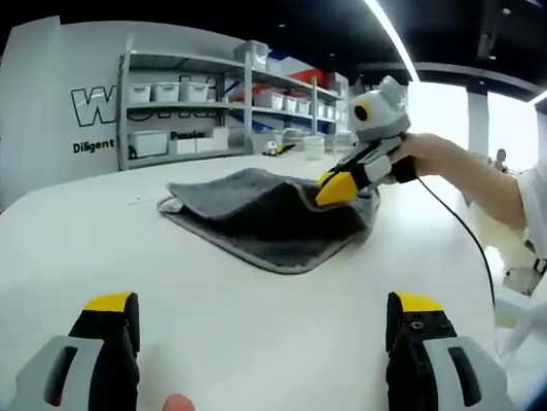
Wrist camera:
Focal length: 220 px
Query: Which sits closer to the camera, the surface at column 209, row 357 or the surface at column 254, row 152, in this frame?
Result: The surface at column 209, row 357.
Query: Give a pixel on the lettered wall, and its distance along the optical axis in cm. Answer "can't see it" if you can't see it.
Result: column 93, row 108, 162.3 cm
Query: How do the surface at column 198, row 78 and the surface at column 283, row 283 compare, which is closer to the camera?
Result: The surface at column 283, row 283.
